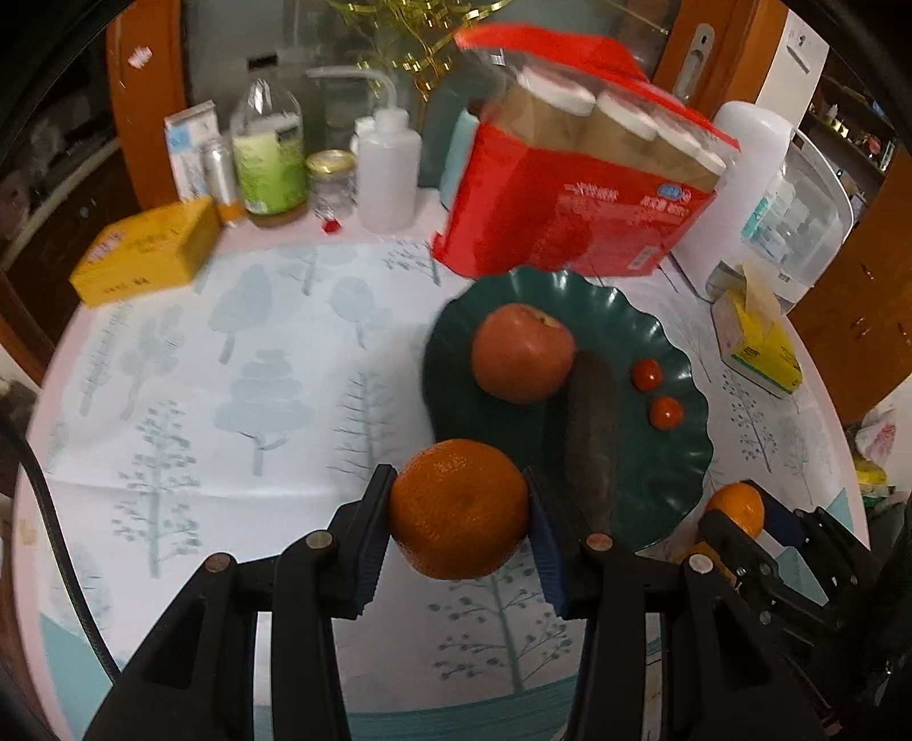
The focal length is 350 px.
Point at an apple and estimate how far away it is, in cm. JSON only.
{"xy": [524, 351], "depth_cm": 20.7}
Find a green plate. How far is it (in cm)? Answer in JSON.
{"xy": [660, 467], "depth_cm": 23.4}
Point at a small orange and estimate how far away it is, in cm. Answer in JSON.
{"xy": [457, 500], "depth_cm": 9.2}
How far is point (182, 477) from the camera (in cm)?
18.0
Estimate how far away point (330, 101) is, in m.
0.265
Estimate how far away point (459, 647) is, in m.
0.160
